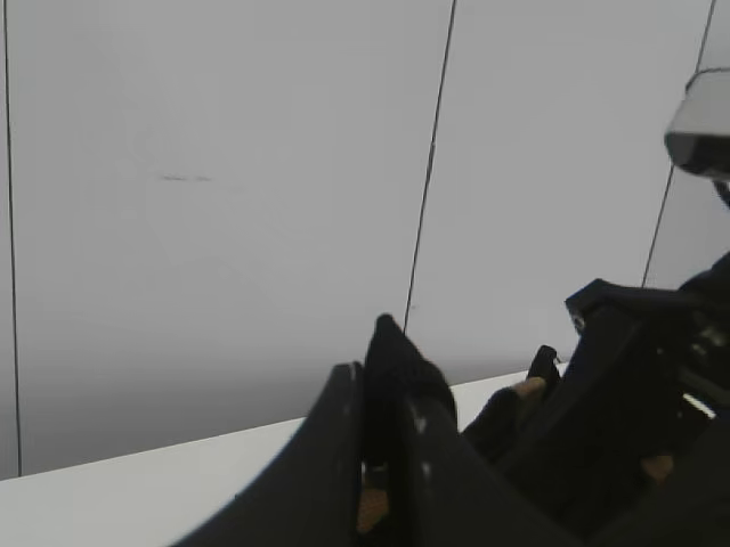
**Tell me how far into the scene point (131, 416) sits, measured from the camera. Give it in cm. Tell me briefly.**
Estimated at 52.6 centimeters.

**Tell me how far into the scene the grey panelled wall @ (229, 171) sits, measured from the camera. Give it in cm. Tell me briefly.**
Estimated at 49.3 centimeters.

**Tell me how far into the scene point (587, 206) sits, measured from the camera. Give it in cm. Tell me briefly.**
Estimated at 69.4 centimeters.

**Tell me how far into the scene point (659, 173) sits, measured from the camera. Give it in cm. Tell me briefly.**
Estimated at 73.1 centimeters.

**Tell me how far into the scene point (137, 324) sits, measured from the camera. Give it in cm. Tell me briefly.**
Estimated at 50.4 centimeters.

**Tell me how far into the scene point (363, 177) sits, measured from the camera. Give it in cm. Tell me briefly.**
Estimated at 55.3 centimeters.

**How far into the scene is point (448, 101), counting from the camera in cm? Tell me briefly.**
Estimated at 56.8 centimeters.

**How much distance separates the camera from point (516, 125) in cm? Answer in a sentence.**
It's 61.1 centimeters away.

